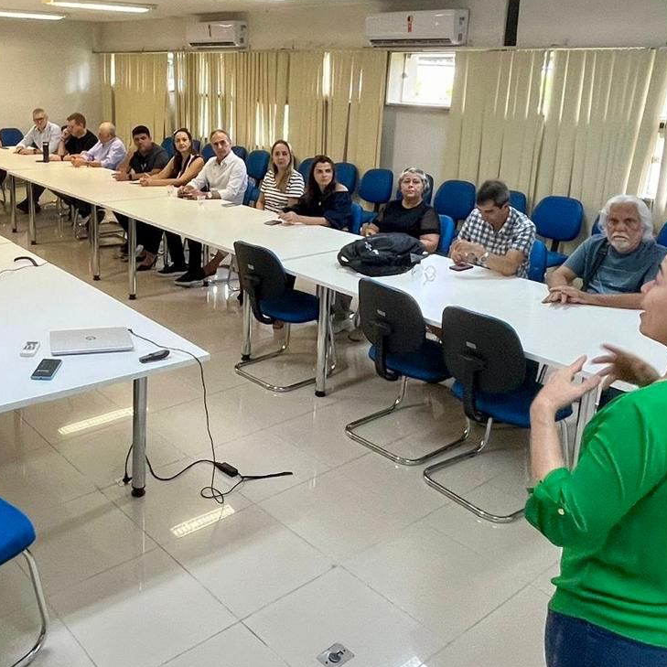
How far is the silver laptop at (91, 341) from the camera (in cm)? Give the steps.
Opposite edges: (49, 344), (132, 338)
Actual size ~ 32.4 cm
Apparent size = sqrt((132 - 49)**2 + (344 - 338)**2) = 83 px
Focal length ~ 700 px
Distance = focal length * actual size / apparent size = 700 * 32.4 / 83 = 273.3 cm
